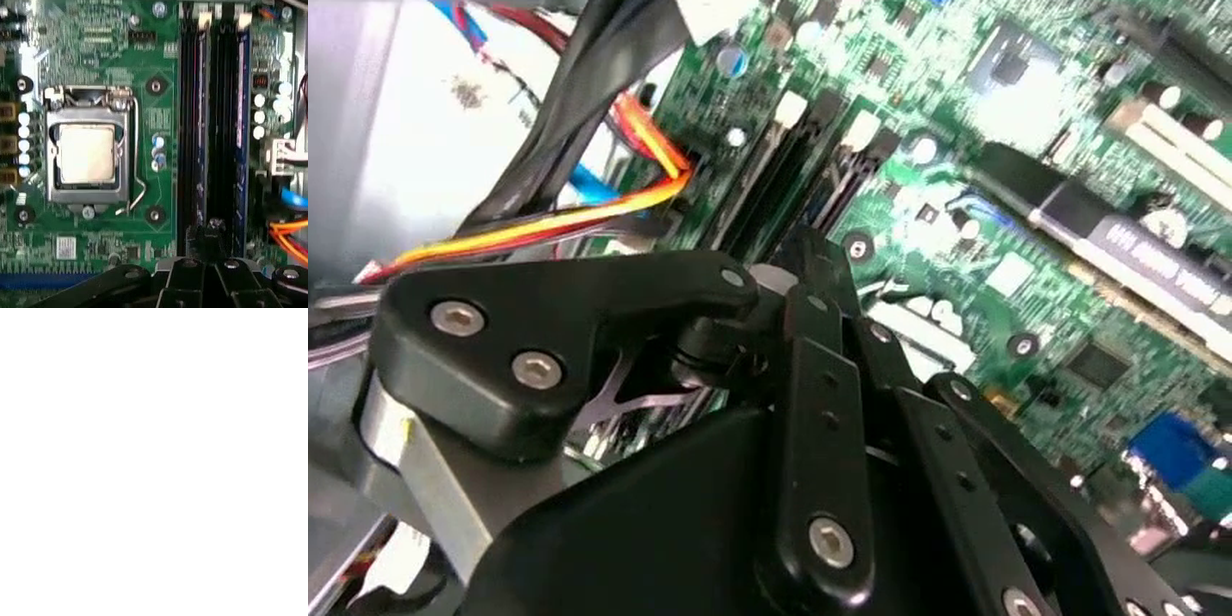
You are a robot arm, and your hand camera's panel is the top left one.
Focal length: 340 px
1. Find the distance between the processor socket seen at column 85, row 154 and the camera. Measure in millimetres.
190 mm.
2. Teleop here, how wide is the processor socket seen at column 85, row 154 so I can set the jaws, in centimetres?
3.1 cm.
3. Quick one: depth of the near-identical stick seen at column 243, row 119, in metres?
0.180 m.
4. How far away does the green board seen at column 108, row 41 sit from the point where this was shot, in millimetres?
193 mm.
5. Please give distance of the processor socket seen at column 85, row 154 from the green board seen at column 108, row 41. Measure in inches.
2.5 in.
